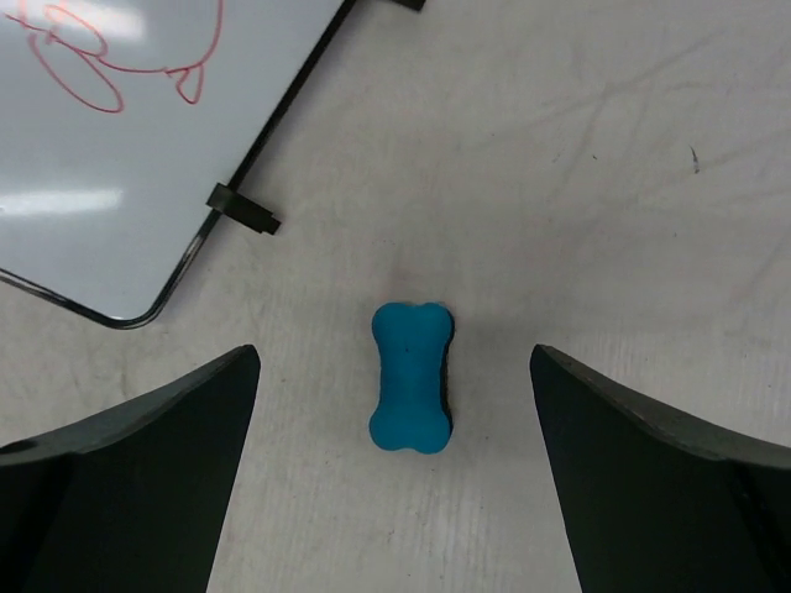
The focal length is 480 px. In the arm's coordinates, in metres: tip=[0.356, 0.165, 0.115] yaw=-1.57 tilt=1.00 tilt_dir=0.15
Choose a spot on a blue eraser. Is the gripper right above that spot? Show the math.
Blue eraser: at (413, 334)
Going straight down, the gripper lands at: (436, 356)
Gap right in the image ~ -0.011 m
Gap up in the image ~ 0.011 m
Image right, in the arm's axes = (cos(yaw), sin(yaw)) = (cos(-1.57), sin(-1.57)) = (0.001, -1.000)
Image up, in the arm's axes = (-sin(yaw), cos(yaw)) = (1.000, 0.001)
Move = gap right * image right + gap up * image up = -0.011 * (0.001, -1.000) + 0.011 * (1.000, 0.001) = (0.011, 0.011) m
Target = tip + move = (0.356, 0.165) + (0.011, 0.011) = (0.367, 0.176) m
Distance to move = sqrt(0.011**2 + 0.011**2) = 0.016 m
Lined up (within 0.02 m)? 0.016 < 0.02, so yes
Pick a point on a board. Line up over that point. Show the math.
Board: at (141, 104)
Going straight down, the gripper lands at: (436, 356)
Gap right in the image ~ -0.139 m
Gap up in the image ~ 0.125 m
Image right, in the arm's axes = (cos(yaw), sin(yaw)) = (cos(-1.57), sin(-1.57)) = (0.001, -1.000)
Image up, in the arm's axes = (-sin(yaw), cos(yaw)) = (1.000, 0.001)
Move = gap right * image right + gap up * image up = -0.139 * (0.001, -1.000) + 0.125 * (1.000, 0.001) = (0.125, 0.139) m
Target = tip + move = (0.356, 0.165) + (0.125, 0.139) = (0.481, 0.304) m
Distance to move = sqrt(0.125**2 + 0.139**2) = 0.187 m
Lined up before moving (within 0.02 m)? 0.187 >= 0.02, so no
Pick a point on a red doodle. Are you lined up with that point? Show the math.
Red doodle: at (45, 37)
Going straight down, the gripper lands at: (436, 356)
Gap right in the image ~ -0.166 m
Gap up in the image ~ 0.146 m
Image right, in the arm's axes = (cos(yaw), sin(yaw)) = (cos(-1.57), sin(-1.57)) = (0.001, -1.000)
Image up, in the arm's axes = (-sin(yaw), cos(yaw)) = (1.000, 0.001)
Move = gap right * image right + gap up * image up = -0.166 * (0.001, -1.000) + 0.146 * (1.000, 0.001) = (0.146, 0.166) m
Target = tip + move = (0.356, 0.165) + (0.146, 0.166) = (0.502, 0.331) m
Distance to move = sqrt(0.146**2 + 0.166**2) = 0.221 m
Lined up (within 0.02 m)? 0.221 >= 0.02, so no
